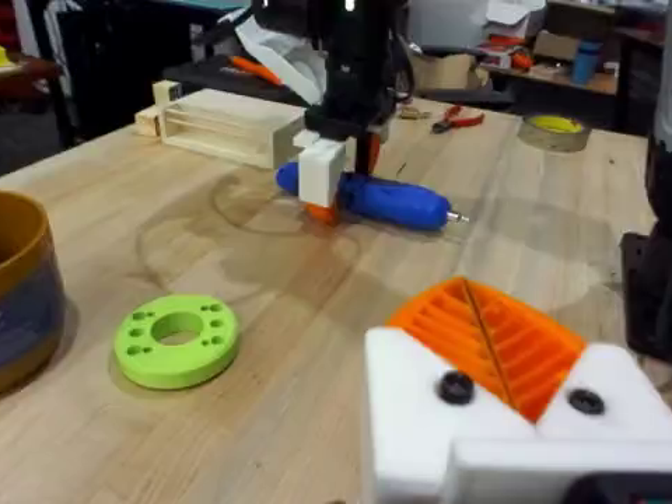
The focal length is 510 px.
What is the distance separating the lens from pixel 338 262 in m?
0.497

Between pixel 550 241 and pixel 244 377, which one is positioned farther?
pixel 550 241

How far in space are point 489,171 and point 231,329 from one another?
1.536ft

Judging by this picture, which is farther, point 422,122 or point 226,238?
point 422,122

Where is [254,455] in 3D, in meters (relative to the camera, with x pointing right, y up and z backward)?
(-0.051, -0.126, -0.315)

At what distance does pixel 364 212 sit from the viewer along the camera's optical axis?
0.561 meters

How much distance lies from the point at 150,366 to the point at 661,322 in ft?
1.291

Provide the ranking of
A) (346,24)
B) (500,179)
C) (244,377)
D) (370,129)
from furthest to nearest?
(500,179) → (370,129) → (346,24) → (244,377)

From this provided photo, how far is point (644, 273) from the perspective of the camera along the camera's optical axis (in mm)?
462

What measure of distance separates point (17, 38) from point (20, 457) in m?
3.513

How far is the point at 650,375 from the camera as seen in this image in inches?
15.34

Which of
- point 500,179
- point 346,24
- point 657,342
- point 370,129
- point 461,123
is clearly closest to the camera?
point 657,342

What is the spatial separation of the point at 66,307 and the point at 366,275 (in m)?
0.259

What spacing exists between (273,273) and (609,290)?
32.0 cm

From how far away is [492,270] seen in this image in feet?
1.639

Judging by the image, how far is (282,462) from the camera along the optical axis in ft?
1.022

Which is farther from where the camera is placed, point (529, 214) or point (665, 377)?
point (529, 214)

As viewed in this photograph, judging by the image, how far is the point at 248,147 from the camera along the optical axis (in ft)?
2.239

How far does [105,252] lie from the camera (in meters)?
0.493

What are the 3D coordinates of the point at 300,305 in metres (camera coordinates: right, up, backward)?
(-0.031, -0.046, -0.439)

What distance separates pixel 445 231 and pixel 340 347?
0.725ft

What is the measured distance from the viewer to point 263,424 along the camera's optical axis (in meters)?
0.335

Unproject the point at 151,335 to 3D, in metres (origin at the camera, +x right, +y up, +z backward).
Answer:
(-0.136, -0.062, -0.378)
